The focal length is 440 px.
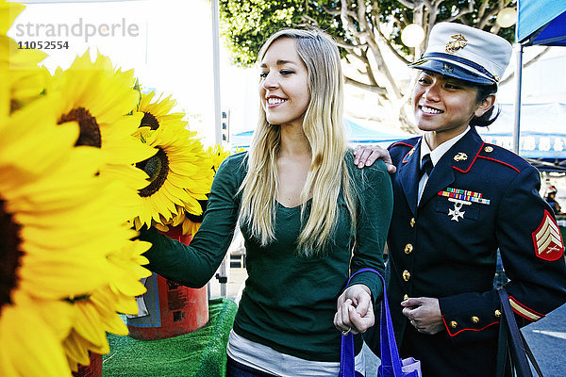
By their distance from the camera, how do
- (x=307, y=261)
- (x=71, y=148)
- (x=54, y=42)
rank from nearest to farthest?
(x=71, y=148) → (x=307, y=261) → (x=54, y=42)

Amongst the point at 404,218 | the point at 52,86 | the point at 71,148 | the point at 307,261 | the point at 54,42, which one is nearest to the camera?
the point at 71,148

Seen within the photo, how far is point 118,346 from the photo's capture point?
136cm

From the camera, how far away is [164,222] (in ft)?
3.83

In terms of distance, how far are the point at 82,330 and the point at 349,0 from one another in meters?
10.3

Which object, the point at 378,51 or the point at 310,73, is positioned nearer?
the point at 310,73

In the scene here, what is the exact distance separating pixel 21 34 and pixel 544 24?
2279 mm

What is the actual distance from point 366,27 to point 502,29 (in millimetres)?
3713

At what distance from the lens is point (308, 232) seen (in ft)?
3.88

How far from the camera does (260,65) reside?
1.40m

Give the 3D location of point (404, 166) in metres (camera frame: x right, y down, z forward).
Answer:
(0.45, -0.08, 1.63)

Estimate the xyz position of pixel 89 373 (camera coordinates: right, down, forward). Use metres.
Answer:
(-0.34, 0.33, 0.78)

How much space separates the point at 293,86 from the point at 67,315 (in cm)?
108

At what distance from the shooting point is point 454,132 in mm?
1528

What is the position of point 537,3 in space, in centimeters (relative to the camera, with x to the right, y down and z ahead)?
(127, -92, 218)

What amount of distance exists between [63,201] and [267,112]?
1.09 m

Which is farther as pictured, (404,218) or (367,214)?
(404,218)

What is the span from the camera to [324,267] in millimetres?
1234

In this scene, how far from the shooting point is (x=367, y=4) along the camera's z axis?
397 inches

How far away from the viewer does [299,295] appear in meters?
1.22

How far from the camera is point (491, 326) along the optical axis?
53.9 inches

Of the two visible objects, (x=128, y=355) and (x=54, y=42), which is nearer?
(x=128, y=355)

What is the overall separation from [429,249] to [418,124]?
427mm
